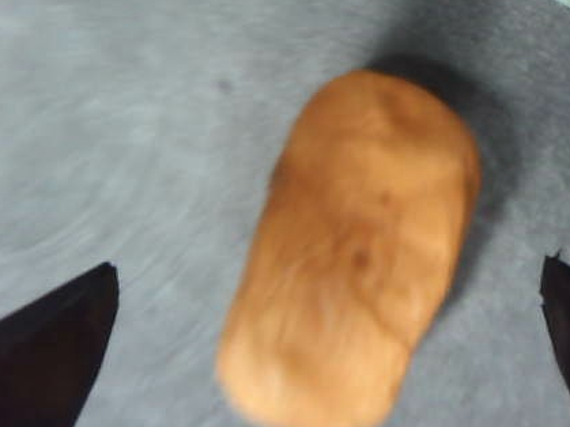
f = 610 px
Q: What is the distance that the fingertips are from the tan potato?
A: 1.7 cm
